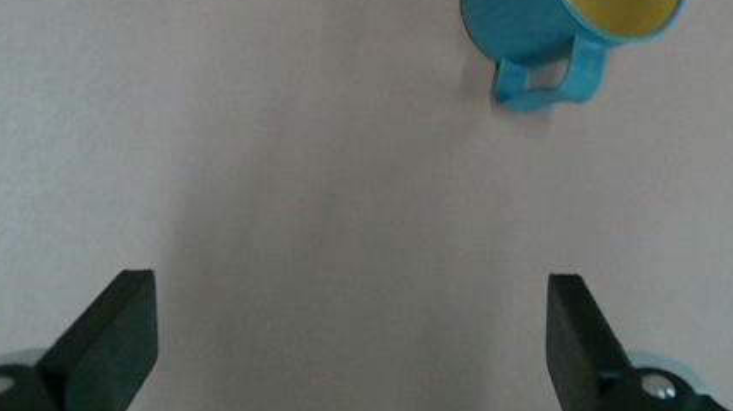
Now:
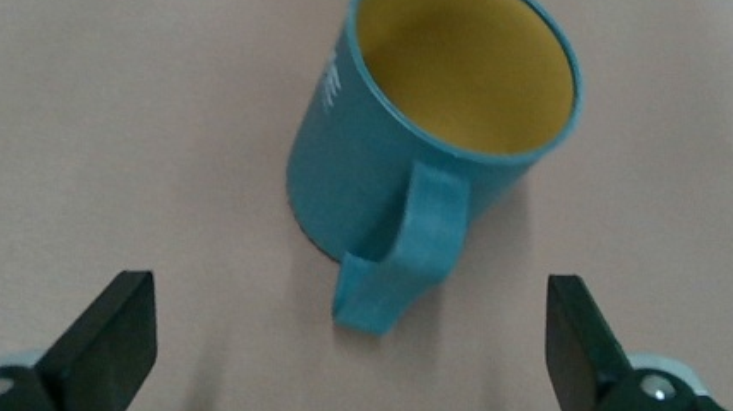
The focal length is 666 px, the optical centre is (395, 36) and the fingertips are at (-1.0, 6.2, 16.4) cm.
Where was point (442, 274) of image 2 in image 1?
[585, 99]
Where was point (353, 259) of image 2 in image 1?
[510, 64]
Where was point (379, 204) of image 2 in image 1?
[541, 46]
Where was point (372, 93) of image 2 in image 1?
out of view
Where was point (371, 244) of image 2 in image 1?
[528, 60]
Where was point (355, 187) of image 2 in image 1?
[526, 33]
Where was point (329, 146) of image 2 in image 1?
[511, 5]
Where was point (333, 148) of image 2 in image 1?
[514, 7]
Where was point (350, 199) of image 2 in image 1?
[519, 38]
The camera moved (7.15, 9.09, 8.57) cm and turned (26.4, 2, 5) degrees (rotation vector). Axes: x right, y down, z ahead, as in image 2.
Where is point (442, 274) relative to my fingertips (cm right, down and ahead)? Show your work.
Same point in image 1: (585, 99)
Lens distortion: small
Without the rotation = (585, 99) rotated by (-26.4, -2, -5) degrees = (609, 426)
Shift in x = 609 − 442 = 167 px
Pixels from centre = 609 − 395 = 214 px
Depth = (focal length × move right − pixels from centre × move ahead) ÷ shift = (666 × 7.15 − 214 × 8.57) ÷ 167 = (4761.9 − 1833.98) ÷ 167 = 2927.92 ÷ 167 = 17.5 cm
Right of the camera = (x − centre x) × depth ÷ focal length = (442 − 395) × 17.5 ÷ 666 = 1.2 cm
Down from the camera = (y − centre y) × depth ÷ focal length = (274 − 36) × 17.5 ÷ 666 = 6.3 cm
Offset = (right, down, depth) − fingertips = (1.2, 6.3, 17.5) − (-1.0, 6.2, 16.4) = (2.2, 0.1, 1.1) cm
Between the fingers? maybe
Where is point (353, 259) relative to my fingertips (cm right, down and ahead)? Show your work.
Same point in image 1: (510, 64)
Lens distortion: small
Without the rotation = (510, 64) rotated by (-26.4, -2, -5) degrees = (517, 389)
Shift in x = 517 − 353 = 164 px
Pixels from centre = 517 − 395 = 122 px
Depth = (focal length × move right − pixels from centre × move ahead) ÷ shift = (666 × 7.15 − 122 × 8.57) ÷ 164 = (4761.9 − 1045.54) ÷ 164 = 3716.36 ÷ 164 = 22.7 cm
Right of the camera = (x − centre x) × depth ÷ focal length = (353 − 395) × 22.7 ÷ 666 = -1.4 cm
Down from the camera = (y − centre y) × depth ÷ focal length = (259 − 36) × 22.7 ÷ 666 = 7.6 cm
Offset = (right, down, depth) − fingertips = (-1.4, 7.6, 22.7) − (-1.0, 6.2, 16.4) = (-0.4, 1.4, 6.3) cm
Between the fingers? no
